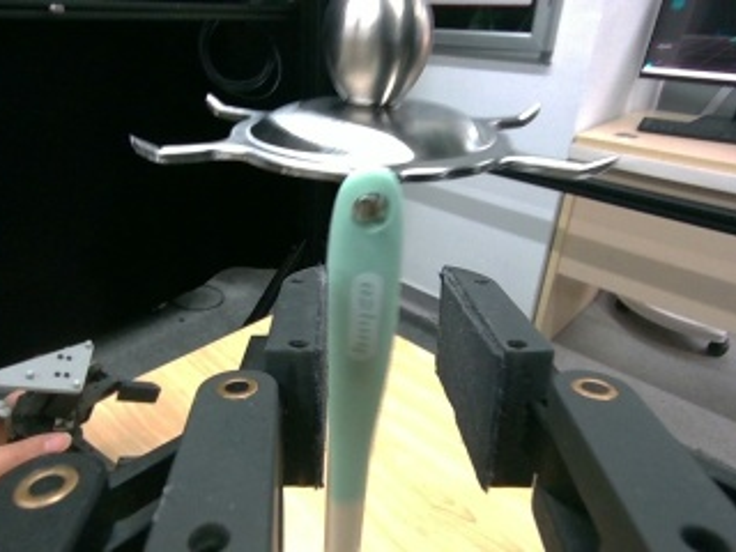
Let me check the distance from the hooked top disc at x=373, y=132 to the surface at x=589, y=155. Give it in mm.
around 1397 millimeters
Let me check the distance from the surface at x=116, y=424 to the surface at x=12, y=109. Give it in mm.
around 1068 millimeters
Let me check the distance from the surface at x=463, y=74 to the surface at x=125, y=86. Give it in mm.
around 1001 millimeters
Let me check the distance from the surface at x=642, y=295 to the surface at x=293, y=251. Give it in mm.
around 1111 millimeters
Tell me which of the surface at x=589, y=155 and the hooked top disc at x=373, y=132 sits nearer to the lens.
the hooked top disc at x=373, y=132
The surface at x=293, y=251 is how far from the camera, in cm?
around 179.1 centimeters
